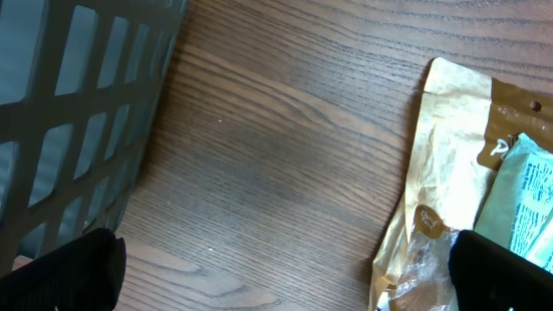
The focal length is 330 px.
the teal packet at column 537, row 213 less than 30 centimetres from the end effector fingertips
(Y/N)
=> Y.
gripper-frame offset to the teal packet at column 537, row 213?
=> Right 15.7 centimetres, down 5.6 centimetres, forward 8.2 centimetres.
